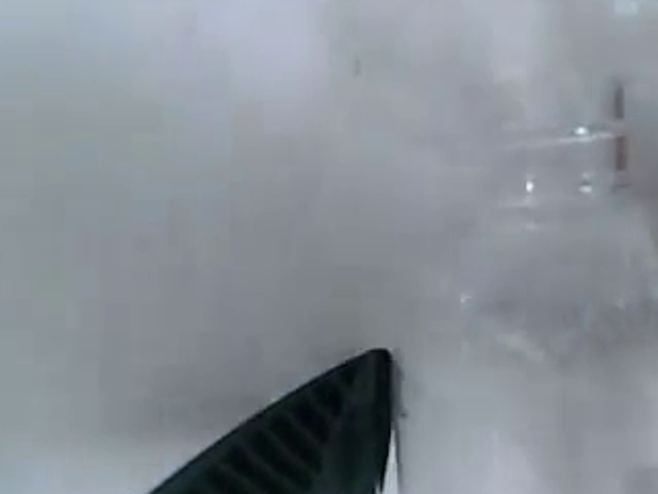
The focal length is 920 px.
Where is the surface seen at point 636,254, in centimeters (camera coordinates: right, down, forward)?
(5.1, 0.1, 15.0)

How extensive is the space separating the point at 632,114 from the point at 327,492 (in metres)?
0.080

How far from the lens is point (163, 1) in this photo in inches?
5.37

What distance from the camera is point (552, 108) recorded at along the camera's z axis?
0.146m

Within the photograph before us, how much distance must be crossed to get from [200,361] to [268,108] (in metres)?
0.040

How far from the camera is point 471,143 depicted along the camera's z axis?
0.147 metres

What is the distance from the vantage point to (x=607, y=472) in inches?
5.98

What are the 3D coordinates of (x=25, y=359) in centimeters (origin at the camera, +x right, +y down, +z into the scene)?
(-4.3, 1.6, 13.9)

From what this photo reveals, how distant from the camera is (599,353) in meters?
0.149

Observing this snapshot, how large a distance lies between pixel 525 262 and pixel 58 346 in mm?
72

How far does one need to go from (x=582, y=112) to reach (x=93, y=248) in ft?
0.257

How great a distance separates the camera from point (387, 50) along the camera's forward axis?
143 millimetres

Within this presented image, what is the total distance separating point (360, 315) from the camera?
0.149m

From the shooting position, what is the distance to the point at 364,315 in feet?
0.489

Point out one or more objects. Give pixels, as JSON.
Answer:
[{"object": "clear capless bottle", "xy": [574, 272]}]
